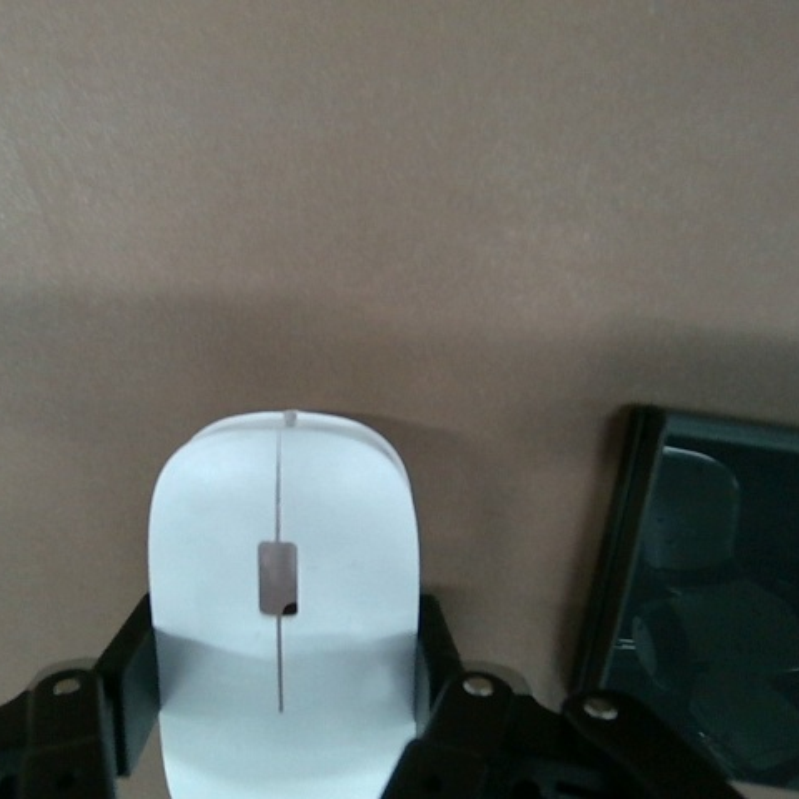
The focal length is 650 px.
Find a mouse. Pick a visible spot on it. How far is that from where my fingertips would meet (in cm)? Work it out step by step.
Where the fingertips would meet: at (289, 650), depth ≈ 16.4 cm
Mouse: at (285, 556), depth ≈ 12.8 cm
Forward = object depth - fingertip depth = 12.8 - 16.4 = -3.6 cm
Right of the fingertips ≈ 0.1 cm
Down from the fingertips ≈ -3.2 cm
Total distance = sqrt(forward^2 + right^2 + down^2) = sqrt((-3.6)^2 + 0.1^2 + (-3.2)^2) = 4.8 cm
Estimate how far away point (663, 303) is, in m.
0.143
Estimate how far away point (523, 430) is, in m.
0.150
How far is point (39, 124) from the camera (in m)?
0.144
